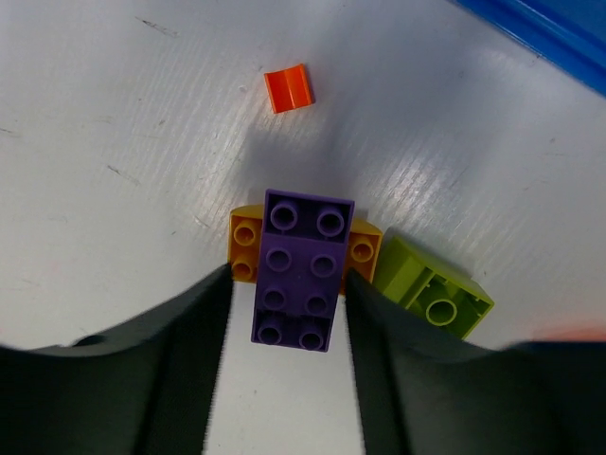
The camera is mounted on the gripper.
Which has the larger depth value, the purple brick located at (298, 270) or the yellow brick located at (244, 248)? The yellow brick
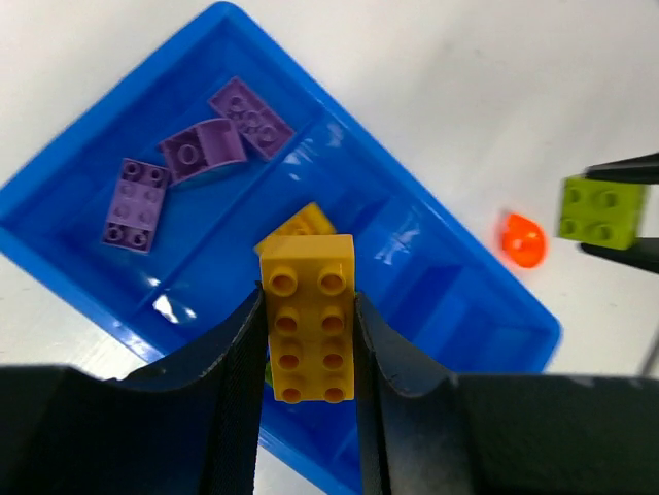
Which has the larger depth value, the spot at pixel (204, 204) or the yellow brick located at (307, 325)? The spot at pixel (204, 204)
